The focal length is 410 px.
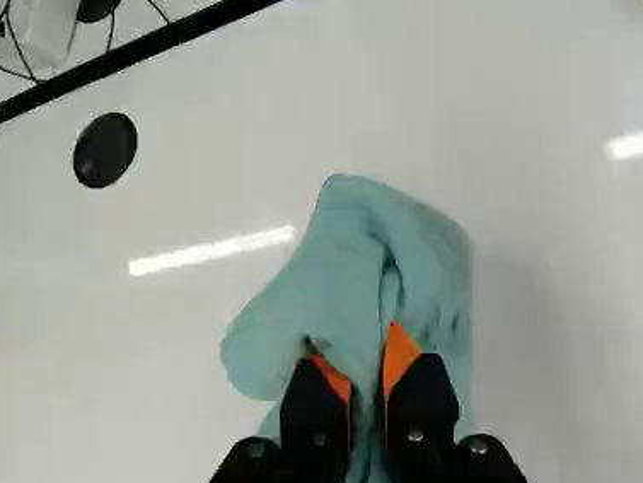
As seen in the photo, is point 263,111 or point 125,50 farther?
point 125,50

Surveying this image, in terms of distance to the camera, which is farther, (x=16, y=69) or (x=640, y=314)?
(x=16, y=69)

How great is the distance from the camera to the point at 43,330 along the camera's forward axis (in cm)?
45.8

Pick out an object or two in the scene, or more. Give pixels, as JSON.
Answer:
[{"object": "green towel", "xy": [399, 248]}]

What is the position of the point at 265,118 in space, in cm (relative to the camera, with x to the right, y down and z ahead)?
(-5.4, -12.0, 42.1)

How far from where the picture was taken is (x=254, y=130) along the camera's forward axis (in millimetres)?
422

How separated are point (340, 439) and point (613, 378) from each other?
239 mm

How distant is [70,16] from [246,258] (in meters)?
0.40

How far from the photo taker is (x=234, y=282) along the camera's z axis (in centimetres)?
38.5

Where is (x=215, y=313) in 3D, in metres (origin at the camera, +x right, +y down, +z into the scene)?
(-0.097, 0.067, 0.384)

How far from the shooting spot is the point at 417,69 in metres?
0.37

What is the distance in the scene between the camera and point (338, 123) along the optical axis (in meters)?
0.39

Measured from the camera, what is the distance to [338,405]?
0.13 meters

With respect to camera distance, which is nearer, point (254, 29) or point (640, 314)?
point (640, 314)

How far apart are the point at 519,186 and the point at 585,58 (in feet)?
0.39

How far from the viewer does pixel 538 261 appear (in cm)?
29.2

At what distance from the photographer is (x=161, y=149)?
46.1 cm

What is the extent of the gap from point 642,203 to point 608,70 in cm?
11.3
